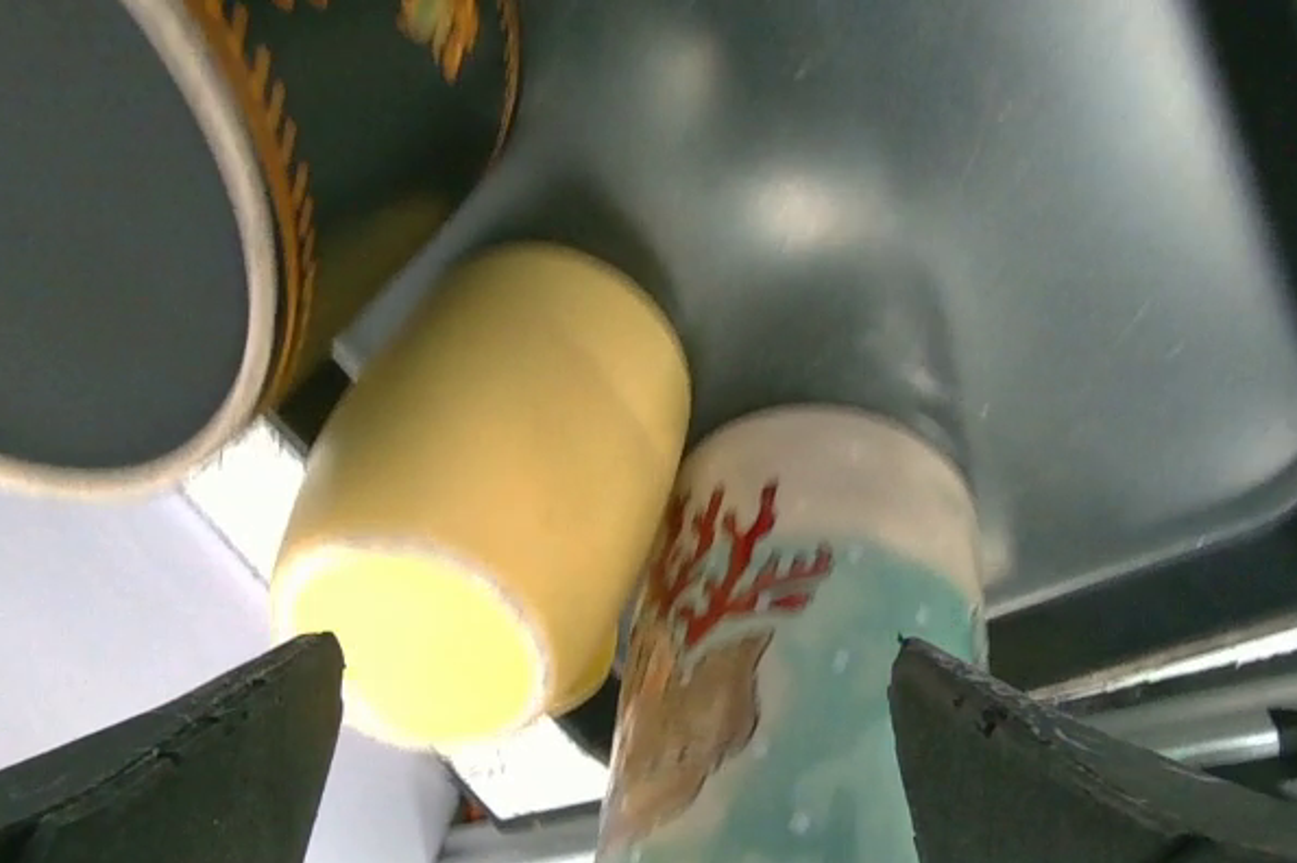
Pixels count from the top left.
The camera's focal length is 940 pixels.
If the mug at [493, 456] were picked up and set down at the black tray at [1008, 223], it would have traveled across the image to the right.
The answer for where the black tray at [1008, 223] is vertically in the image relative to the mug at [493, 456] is up.
